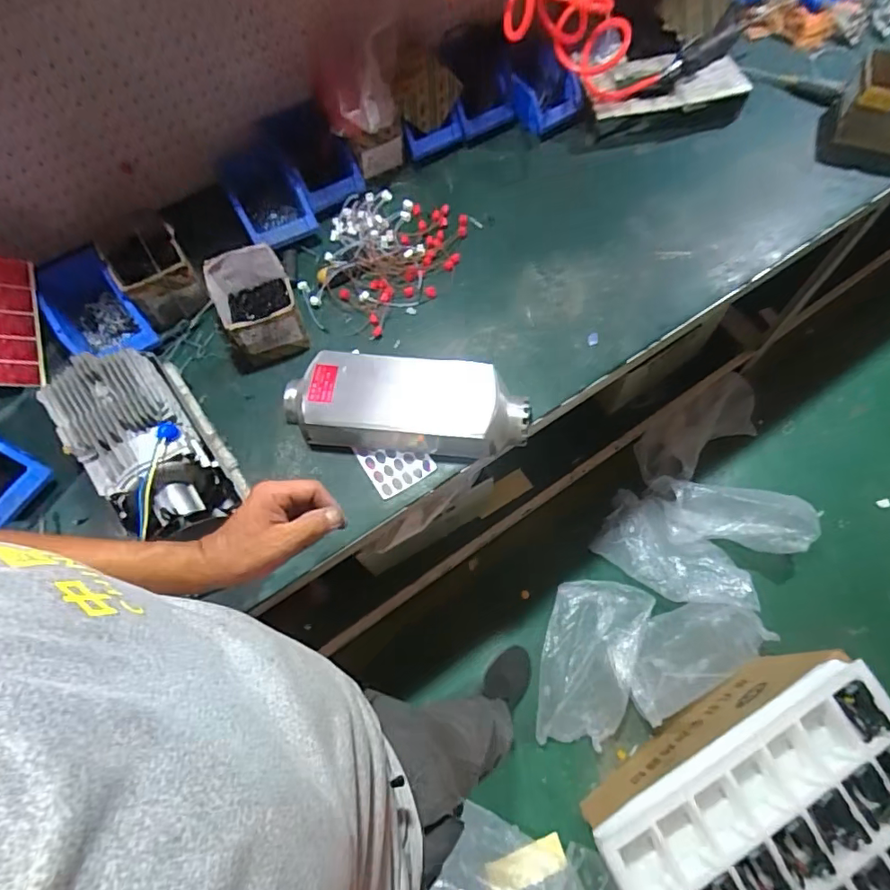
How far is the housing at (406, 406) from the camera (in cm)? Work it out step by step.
Edges: (283, 393), (529, 415)
Actual size ~ 38.3 cm
Size in the image = sqrt((529 - 283)**2 + (415 - 393)**2) = 247 px
Focal length ~ 510 px
Depth = focal length * actual size / size in the image = 510 * 38.3 / 247 = 79.1 cm
